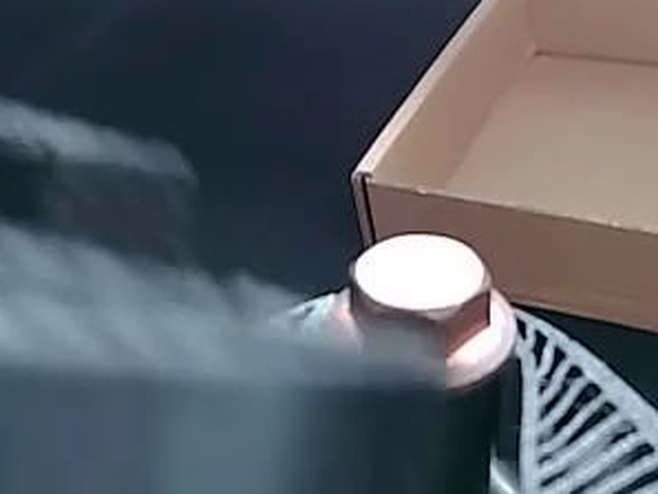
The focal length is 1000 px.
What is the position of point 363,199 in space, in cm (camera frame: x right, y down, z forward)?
(1.0, -1.4, 30.1)

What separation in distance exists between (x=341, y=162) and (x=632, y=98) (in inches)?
4.55

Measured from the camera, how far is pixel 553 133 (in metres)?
0.37

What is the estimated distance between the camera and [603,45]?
0.40 m

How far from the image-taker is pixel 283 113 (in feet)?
1.35

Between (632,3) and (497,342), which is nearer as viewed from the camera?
(497,342)

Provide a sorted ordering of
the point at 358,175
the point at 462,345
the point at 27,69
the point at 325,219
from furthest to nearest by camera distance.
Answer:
the point at 27,69 → the point at 325,219 → the point at 358,175 → the point at 462,345

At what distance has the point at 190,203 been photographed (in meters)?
0.37

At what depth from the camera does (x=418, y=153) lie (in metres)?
0.33

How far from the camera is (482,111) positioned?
1.228 ft

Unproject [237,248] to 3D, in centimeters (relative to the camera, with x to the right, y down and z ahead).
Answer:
(-3.1, 0.0, 34.9)

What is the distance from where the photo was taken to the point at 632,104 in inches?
14.70

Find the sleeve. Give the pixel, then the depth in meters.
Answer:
(402, 481), 0.121 meters

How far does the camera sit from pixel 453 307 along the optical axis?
4.30 inches

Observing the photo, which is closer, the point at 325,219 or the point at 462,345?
the point at 462,345

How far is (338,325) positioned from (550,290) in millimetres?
184

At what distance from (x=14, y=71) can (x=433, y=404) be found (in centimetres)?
40.6

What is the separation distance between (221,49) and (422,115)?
0.530 ft
